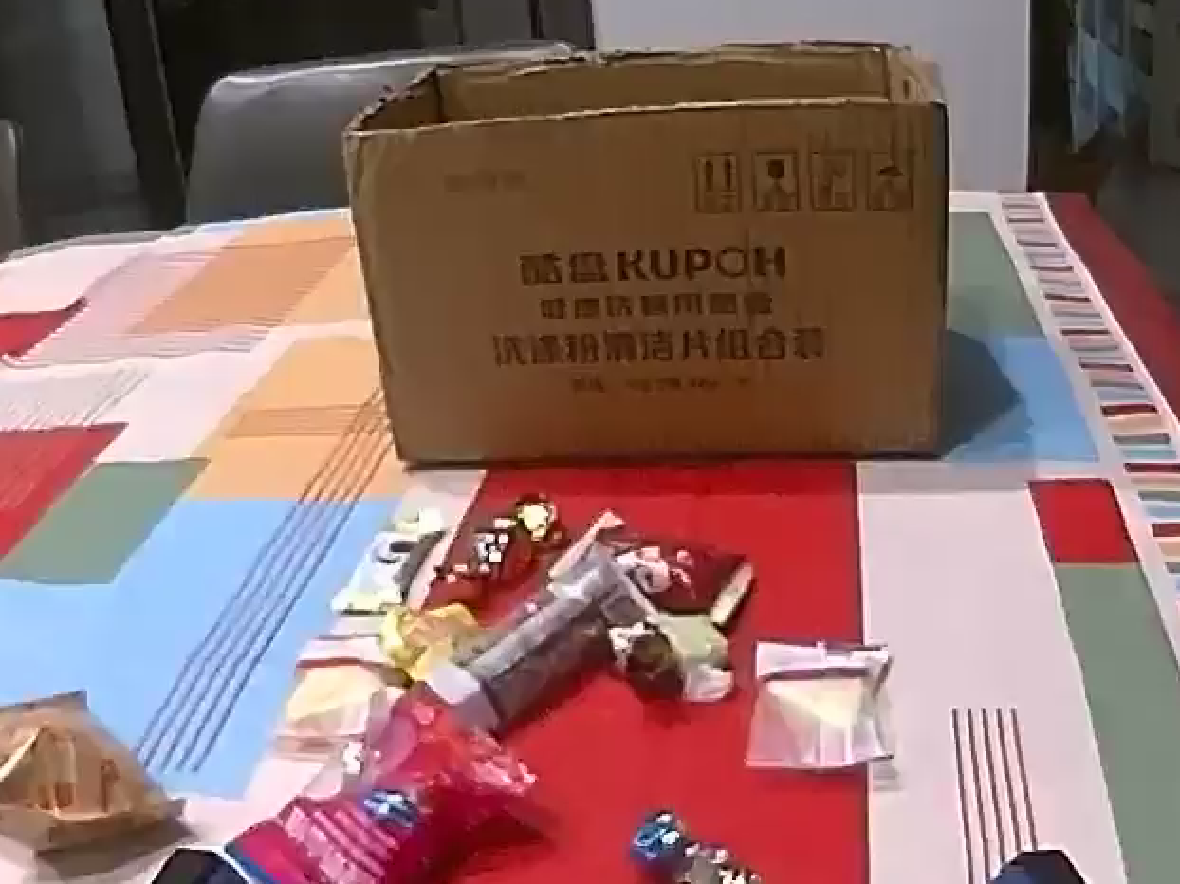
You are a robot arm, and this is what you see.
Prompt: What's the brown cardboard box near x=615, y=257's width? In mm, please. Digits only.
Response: 231

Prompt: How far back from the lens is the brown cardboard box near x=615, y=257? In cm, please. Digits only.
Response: 44.7

